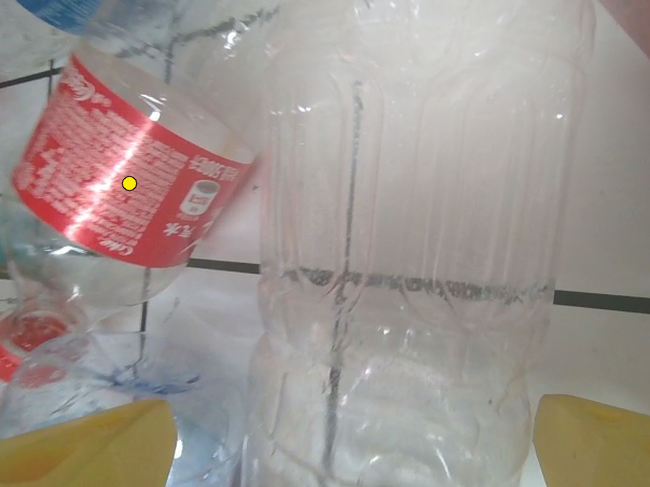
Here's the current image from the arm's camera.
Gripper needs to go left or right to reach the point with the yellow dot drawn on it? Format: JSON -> {"value": "left"}
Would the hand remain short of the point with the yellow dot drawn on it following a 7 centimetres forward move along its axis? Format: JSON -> {"value": false}
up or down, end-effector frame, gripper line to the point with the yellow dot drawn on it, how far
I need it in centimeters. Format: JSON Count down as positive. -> {"down_cm": -3.8}
